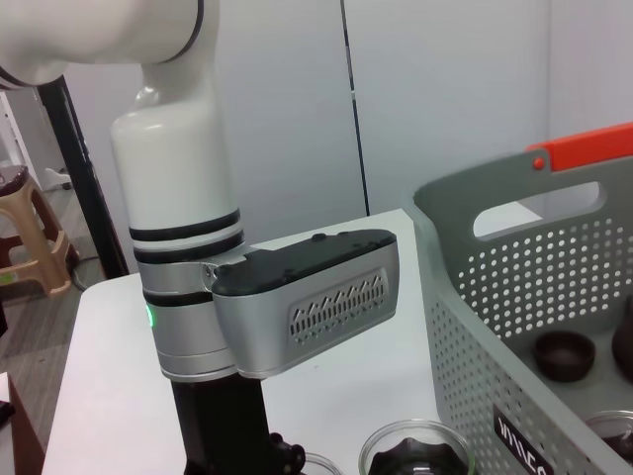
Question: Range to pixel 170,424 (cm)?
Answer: 52 cm

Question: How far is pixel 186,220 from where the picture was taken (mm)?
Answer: 316 mm

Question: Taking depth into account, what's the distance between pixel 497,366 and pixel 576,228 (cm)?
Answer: 22 cm

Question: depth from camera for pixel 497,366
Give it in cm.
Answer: 32 cm

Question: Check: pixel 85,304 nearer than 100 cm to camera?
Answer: yes

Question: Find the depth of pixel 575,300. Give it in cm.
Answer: 52 cm

